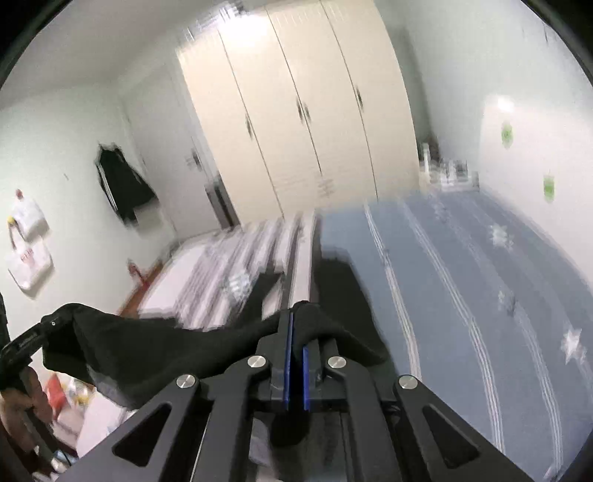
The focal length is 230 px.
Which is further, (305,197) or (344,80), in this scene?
(305,197)

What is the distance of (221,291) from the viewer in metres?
0.933

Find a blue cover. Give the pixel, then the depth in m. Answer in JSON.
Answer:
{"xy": [463, 281], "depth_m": 0.579}

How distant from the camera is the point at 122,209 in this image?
1.761m

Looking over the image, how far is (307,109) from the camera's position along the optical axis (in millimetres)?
1338

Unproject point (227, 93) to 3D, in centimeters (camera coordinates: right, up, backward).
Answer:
(-48.5, 119.3, -129.8)

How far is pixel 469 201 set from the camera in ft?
2.897

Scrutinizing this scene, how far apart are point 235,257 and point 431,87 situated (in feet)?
6.868

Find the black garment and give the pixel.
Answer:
(162, 349)

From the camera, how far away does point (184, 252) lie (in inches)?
55.45

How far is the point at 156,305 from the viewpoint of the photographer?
3.307ft

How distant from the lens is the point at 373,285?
2.320 ft

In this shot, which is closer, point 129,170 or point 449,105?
point 449,105

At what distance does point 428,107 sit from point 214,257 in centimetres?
223.6

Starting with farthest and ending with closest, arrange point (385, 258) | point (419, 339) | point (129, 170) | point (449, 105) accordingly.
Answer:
point (129, 170), point (449, 105), point (385, 258), point (419, 339)

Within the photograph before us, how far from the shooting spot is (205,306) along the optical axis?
88.5 cm

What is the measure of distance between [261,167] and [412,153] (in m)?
1.138

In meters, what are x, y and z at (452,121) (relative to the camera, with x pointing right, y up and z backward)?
(1.222, 1.069, -1.224)

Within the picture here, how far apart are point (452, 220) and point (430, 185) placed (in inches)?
24.80
